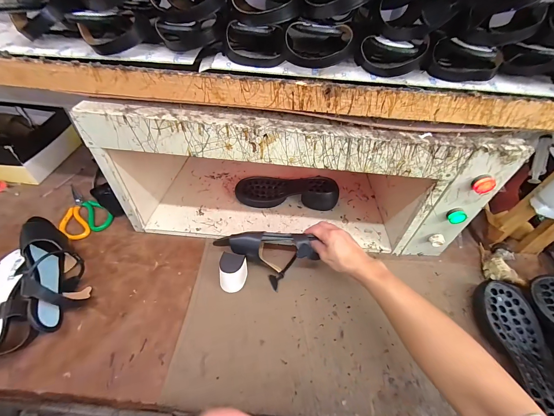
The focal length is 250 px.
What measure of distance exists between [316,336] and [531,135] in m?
0.64

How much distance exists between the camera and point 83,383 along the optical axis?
371mm

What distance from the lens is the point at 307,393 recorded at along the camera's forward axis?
380 mm

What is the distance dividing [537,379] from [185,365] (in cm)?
52.2

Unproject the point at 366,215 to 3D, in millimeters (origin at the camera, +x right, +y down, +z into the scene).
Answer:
(224, 18, 632)

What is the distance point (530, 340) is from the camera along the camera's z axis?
1.399 feet

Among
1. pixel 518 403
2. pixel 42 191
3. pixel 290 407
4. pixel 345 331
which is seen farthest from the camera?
pixel 42 191

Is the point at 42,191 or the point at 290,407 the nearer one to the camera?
the point at 290,407

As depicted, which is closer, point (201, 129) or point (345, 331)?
point (201, 129)

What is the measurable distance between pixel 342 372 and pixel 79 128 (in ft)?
1.83

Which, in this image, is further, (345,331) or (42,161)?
(42,161)

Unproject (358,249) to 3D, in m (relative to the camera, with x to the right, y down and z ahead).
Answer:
(0.141, 0.071, 0.440)

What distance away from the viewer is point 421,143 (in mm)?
369

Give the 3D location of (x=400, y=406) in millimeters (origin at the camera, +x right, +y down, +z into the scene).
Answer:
(183, 294, 376)

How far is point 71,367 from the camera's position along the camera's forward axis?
0.39m

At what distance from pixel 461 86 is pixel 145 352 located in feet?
2.05

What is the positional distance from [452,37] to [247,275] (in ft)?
1.60

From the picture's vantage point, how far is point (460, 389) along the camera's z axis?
12.20 inches

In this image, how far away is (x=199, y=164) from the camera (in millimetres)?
732

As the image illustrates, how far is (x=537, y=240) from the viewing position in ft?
1.75

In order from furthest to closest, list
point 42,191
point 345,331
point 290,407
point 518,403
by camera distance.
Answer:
point 42,191 → point 345,331 → point 290,407 → point 518,403

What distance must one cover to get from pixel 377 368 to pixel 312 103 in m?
0.43

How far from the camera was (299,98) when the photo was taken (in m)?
0.36
